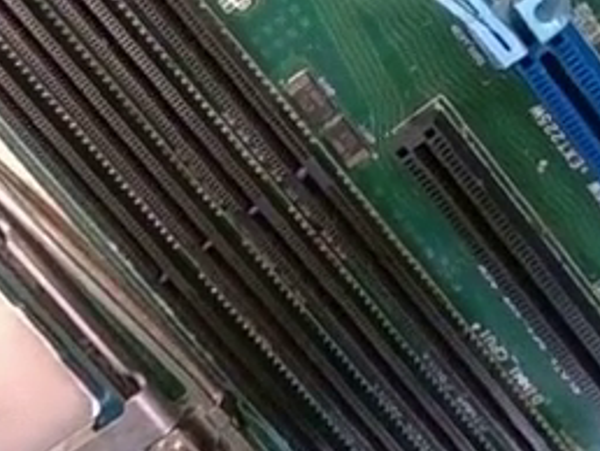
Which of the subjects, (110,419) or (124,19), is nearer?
(124,19)

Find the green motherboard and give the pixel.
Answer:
(426, 1)

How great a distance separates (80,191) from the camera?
0.152 m

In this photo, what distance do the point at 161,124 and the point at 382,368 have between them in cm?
5.5

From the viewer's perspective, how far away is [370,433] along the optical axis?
0.162 metres

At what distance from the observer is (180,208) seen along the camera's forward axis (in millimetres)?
152

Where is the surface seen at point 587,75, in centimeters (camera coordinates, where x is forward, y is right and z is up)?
(12.9, 3.8, 2.0)

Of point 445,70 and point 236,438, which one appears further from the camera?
point 236,438

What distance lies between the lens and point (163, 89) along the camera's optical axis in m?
0.144

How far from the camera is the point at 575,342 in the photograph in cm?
14.5

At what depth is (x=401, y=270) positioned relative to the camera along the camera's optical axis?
0.152 metres

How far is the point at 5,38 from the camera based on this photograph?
0.490 ft

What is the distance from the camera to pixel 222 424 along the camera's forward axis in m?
0.165

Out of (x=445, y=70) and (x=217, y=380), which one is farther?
(x=217, y=380)

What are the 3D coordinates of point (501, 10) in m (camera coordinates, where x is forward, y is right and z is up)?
(0.135, 0.028, 0.030)

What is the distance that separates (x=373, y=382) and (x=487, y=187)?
3.9 centimetres
